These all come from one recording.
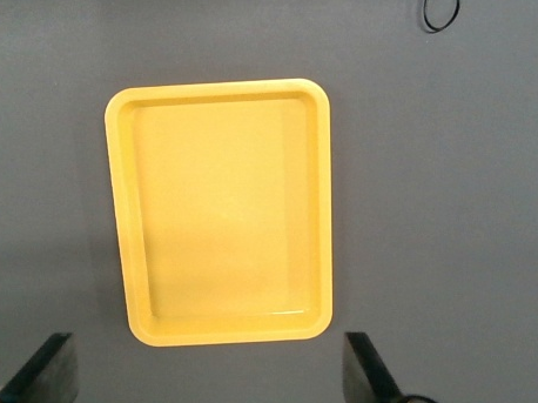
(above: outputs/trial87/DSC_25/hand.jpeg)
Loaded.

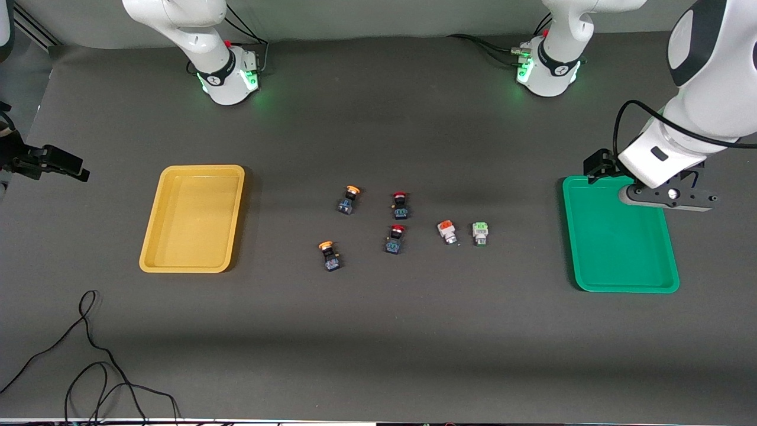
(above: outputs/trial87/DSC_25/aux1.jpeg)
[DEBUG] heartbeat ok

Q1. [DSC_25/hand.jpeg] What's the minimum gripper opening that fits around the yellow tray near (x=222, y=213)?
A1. Looks like 26.5 centimeters.

